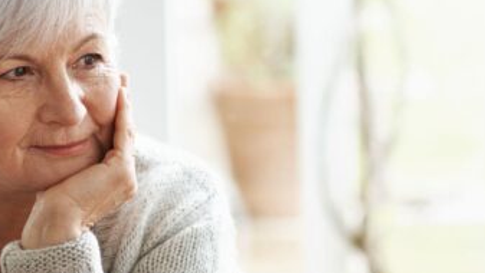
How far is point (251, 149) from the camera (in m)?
2.793
